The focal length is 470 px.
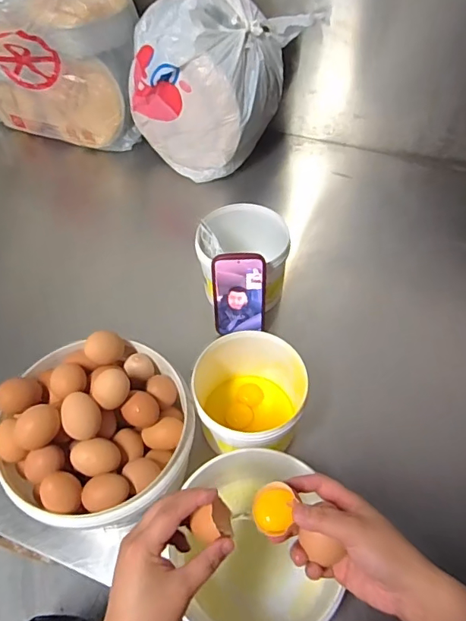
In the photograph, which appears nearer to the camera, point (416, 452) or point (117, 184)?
point (416, 452)

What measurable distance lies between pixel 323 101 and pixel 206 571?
1021 millimetres

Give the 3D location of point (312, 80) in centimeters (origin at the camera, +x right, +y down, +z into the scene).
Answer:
(18.2, -52.7, 107.2)

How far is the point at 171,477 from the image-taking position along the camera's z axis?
1.796 feet

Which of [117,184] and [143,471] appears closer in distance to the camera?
[143,471]

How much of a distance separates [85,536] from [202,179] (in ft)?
2.352

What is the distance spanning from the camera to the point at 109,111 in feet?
3.401

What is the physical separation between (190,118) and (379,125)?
46.1 centimetres

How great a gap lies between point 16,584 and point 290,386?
43.93 inches

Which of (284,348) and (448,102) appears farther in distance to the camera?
(448,102)

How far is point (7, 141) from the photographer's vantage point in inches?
48.14

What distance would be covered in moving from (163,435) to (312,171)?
73.9 centimetres

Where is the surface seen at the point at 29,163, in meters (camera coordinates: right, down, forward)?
(-0.524, -0.378, 1.202)

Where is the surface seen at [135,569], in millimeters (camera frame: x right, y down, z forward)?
(-73, 194, 350)

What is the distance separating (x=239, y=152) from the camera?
39.09 inches

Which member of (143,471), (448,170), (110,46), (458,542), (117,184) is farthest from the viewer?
(117,184)

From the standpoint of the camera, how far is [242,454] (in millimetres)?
587

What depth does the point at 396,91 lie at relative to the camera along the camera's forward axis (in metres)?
1.031

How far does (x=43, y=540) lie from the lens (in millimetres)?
634

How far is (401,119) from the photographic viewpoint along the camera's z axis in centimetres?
105.3

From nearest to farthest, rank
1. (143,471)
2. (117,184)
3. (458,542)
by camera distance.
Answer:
1. (143,471)
2. (458,542)
3. (117,184)

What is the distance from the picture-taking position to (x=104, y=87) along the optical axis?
3.289 feet

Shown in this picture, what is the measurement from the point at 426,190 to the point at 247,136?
0.407m
